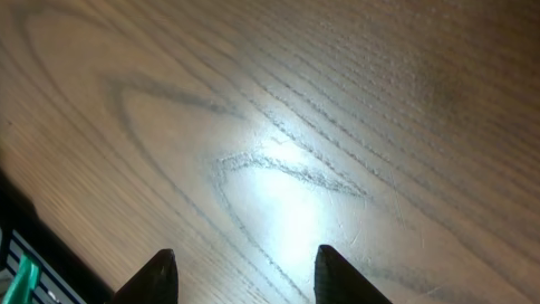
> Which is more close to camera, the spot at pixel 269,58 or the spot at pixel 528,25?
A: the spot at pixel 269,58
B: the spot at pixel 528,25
B
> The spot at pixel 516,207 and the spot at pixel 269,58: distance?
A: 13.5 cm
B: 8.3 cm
A
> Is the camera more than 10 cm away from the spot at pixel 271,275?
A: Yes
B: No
A
